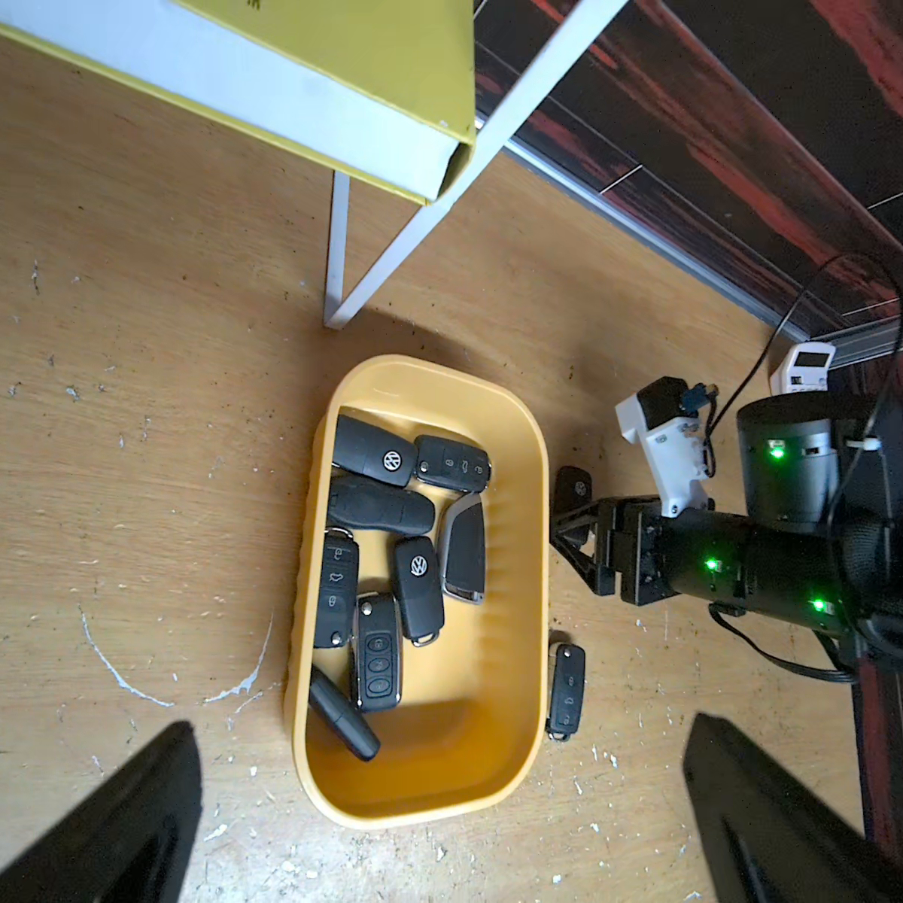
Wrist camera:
**how far left or right do the fingers have to go to be in line with the black car key located at (573, 485)
Reply in plain English.**
To line the gripper up with the black car key located at (573, 485), it needs to move 0.123 metres to the right.

**how far left or right do the fingers have to go to be in line with the yellow storage box located at (539, 548)
Reply in plain English.**
To line the gripper up with the yellow storage box located at (539, 548), it needs to move 0.072 metres to the right.

**Approach-axis distance from fingertips to the black car key located at (573, 485), please. Reply in plain English.**
In the gripper's forward direction, the gap from the tips to the black car key located at (573, 485) measures 0.335 metres.

